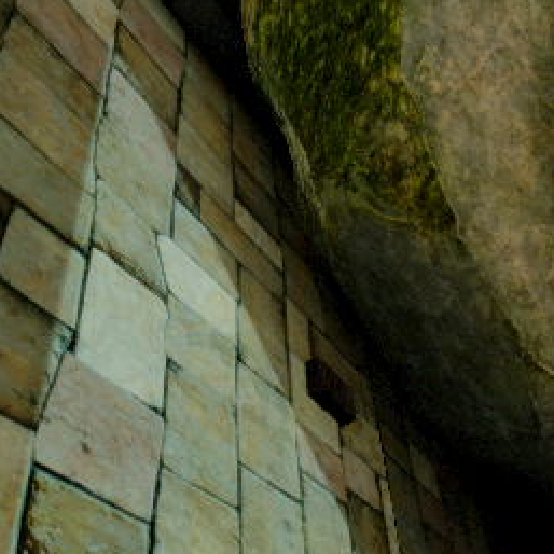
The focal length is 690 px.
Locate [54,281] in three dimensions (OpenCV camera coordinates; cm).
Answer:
(-100, 6, 354)

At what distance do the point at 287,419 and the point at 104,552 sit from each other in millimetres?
2098

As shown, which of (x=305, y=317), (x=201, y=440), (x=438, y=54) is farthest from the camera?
(x=305, y=317)

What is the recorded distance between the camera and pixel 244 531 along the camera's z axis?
3.64m

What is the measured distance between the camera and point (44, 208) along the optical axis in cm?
380

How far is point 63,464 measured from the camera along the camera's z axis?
2916 mm

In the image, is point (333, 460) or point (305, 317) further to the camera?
point (305, 317)

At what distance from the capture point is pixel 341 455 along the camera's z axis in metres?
5.17

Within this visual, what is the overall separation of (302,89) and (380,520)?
10.5 ft

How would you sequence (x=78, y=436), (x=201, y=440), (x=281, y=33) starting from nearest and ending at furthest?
(x=78, y=436), (x=201, y=440), (x=281, y=33)

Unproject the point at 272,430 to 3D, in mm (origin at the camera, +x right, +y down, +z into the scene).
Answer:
(-28, 1005, 4490)

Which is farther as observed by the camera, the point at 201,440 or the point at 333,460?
the point at 333,460

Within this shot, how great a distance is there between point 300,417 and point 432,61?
8.07ft

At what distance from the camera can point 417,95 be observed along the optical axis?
449 cm

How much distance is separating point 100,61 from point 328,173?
1600 mm

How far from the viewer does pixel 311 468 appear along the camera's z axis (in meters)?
4.65

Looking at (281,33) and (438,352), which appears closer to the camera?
(438,352)

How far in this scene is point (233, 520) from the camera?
362cm

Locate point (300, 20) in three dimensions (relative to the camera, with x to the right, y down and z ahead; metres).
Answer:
(0.22, -1.66, 5.26)

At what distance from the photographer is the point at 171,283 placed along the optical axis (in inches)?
174

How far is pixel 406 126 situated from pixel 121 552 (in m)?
3.06

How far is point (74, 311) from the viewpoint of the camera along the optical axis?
3.53 m

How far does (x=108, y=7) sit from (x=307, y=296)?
2493 mm
